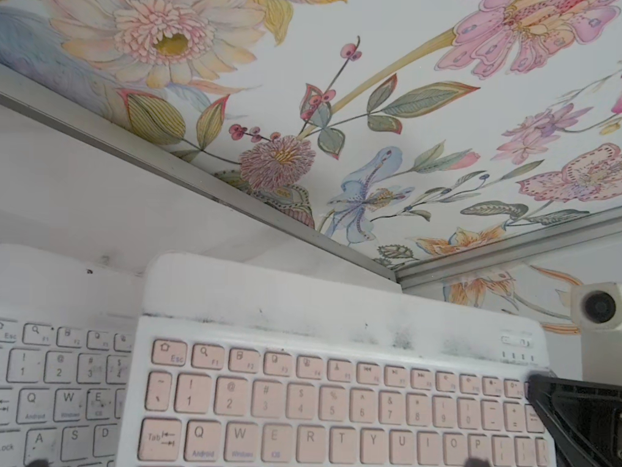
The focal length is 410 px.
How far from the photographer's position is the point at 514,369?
0.799ft

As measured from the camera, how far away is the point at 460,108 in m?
0.429

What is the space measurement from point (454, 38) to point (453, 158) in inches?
7.28

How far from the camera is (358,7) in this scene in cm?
29.8

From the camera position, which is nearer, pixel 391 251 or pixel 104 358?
pixel 104 358

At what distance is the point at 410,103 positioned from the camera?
0.407 meters

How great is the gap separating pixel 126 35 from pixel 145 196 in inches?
4.09

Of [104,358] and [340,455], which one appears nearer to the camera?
[340,455]

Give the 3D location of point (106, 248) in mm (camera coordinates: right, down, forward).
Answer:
(-137, 9, 259)

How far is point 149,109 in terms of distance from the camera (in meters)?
0.324

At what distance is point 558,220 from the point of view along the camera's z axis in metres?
0.704

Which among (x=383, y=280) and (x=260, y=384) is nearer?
(x=260, y=384)

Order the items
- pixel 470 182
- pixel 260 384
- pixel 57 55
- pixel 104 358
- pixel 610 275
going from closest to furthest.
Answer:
pixel 260 384 → pixel 104 358 → pixel 57 55 → pixel 470 182 → pixel 610 275

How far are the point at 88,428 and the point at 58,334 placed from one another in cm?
4.9

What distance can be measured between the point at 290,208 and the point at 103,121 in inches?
10.30

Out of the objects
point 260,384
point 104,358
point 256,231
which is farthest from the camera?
point 256,231

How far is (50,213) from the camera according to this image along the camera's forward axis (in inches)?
9.16

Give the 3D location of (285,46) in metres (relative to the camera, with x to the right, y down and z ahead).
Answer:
(-0.021, -0.129, 0.312)

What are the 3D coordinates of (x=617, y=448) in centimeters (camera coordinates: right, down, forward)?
(16.8, 11.3, 24.8)

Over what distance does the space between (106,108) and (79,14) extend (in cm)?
7.9

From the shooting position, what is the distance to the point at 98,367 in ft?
0.694

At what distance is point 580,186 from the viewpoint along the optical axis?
0.613 meters

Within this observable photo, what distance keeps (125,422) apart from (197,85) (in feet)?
0.839
